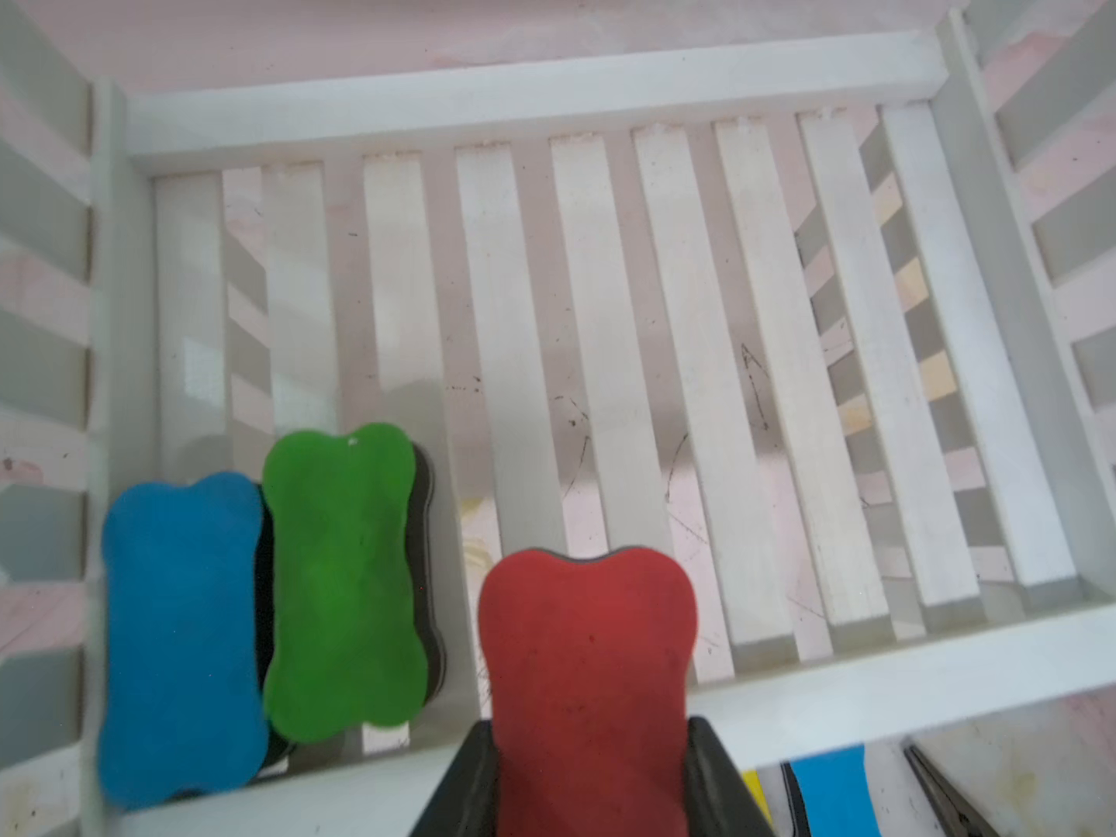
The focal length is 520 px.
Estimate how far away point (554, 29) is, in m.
0.341
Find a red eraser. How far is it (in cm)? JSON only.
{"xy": [585, 628], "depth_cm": 8.6}
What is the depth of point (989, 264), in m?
0.177
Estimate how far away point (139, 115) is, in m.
0.158
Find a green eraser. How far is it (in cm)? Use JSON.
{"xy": [347, 673], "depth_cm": 12.5}
